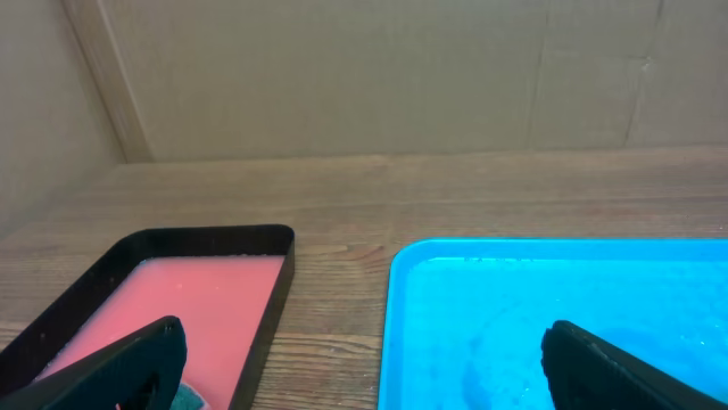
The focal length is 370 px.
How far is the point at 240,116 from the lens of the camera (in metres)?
0.62

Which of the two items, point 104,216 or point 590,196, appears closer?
point 590,196

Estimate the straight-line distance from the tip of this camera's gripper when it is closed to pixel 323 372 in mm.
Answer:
202

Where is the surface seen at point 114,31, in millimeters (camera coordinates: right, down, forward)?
(-391, -272, 569)

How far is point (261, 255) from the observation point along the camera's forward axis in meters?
0.39

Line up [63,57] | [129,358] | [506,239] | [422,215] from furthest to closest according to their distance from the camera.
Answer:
1. [63,57]
2. [422,215]
3. [506,239]
4. [129,358]

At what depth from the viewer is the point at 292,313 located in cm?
32.7

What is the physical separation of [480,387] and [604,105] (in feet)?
1.59

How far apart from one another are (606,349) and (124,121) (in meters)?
0.76

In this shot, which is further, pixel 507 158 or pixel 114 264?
pixel 507 158

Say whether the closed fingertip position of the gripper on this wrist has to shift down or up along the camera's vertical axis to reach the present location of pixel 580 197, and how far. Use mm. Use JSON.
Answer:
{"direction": "up", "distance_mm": 44}

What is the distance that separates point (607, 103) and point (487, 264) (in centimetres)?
36.8

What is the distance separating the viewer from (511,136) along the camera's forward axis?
58.0cm

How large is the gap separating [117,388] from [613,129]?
66.5 cm

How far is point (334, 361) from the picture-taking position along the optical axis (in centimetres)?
28.2

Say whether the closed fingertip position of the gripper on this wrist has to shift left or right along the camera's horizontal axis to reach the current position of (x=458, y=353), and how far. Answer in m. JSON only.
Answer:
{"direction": "right", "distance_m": 0.071}

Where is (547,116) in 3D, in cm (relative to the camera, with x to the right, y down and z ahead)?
(27.7, -13.6, 55.9)

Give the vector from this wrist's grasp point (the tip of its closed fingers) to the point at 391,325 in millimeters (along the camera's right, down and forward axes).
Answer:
(22, 59, 195)

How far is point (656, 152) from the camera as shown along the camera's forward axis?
1.751 ft

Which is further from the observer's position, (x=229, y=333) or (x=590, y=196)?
(x=590, y=196)

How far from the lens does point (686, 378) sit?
24.4cm

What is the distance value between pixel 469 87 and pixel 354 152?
0.681 ft

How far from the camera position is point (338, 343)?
11.62 inches

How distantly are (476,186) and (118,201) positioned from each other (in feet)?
1.70

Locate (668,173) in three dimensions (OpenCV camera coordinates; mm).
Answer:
(395, -42, 476)

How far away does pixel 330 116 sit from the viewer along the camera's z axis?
598 millimetres

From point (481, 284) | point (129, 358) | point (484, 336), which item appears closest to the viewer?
point (129, 358)
